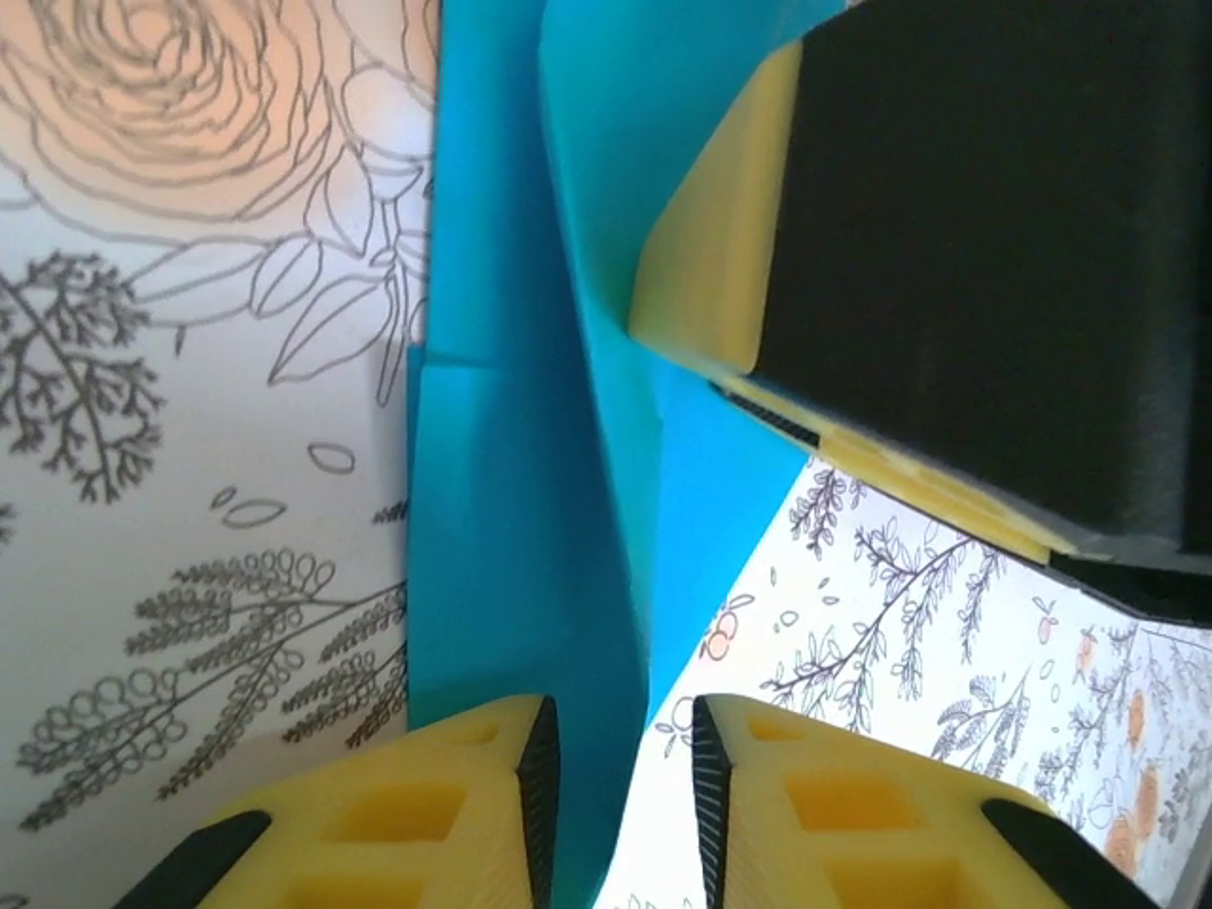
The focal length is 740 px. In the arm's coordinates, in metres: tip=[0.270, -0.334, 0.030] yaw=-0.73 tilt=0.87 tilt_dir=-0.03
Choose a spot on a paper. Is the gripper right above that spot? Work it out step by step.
Paper: pixel (514, 533)
Spot straight below the gripper: (584, 712)
Error right in the image ≈ -0.009 m
Error up in the image ≈ 0.024 m
Image right, in the arm's axes = (cos(yaw), sin(yaw)) = (cos(-0.73), sin(-0.73)) = (0.745, -0.667)
Image up, in the arm's axes = (-sin(yaw), cos(yaw)) = (0.667, 0.745)
Move = error right × image right + error up × image up = -0.009 × (0.745, -0.667) + 0.024 × (0.667, 0.745) = (0.009, 0.024) m
Target = tip + move = (0.270, -0.334) + (0.009, 0.024) = (0.279, -0.310) m
Length of the move = √(0.009² + 0.024²) = 0.026 m
Lined up (within 0.02 m)? 0.026 ≥ 0.02, so no
